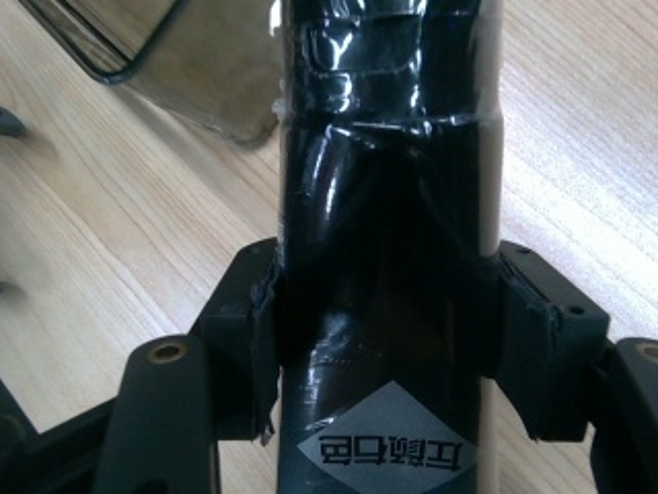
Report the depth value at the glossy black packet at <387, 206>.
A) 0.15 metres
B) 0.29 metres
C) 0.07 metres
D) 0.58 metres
C)
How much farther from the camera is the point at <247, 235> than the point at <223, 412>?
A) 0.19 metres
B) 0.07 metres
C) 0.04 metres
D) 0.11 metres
D)
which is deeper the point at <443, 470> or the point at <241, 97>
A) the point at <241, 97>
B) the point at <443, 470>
A)
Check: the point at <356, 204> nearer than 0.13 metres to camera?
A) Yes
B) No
A)
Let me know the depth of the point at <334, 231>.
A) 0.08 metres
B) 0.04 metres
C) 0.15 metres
A)
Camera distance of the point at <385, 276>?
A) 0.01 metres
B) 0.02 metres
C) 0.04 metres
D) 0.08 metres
D)
